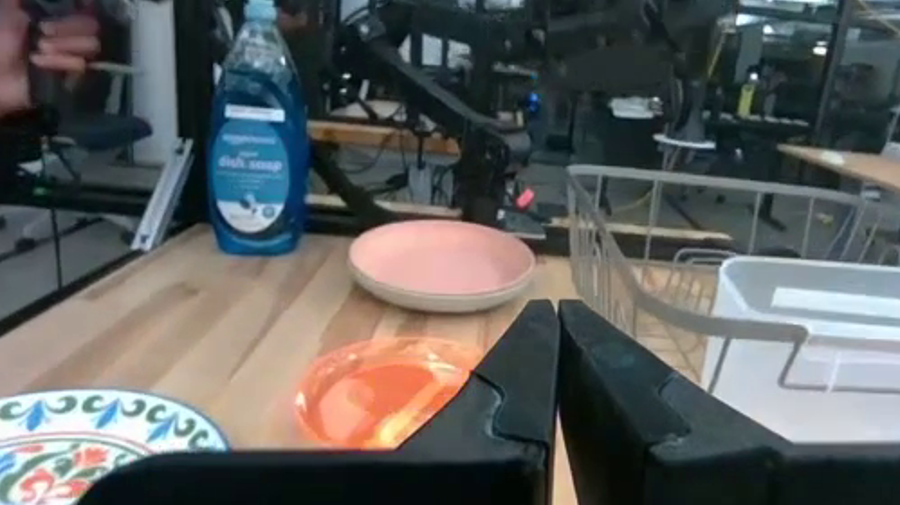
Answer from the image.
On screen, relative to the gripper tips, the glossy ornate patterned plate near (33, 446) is lower.
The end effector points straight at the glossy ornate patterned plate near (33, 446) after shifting 26.9 cm left and 16.4 cm down.
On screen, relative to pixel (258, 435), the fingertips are higher.
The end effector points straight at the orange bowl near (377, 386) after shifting 11.4 cm left and 20.8 cm down.
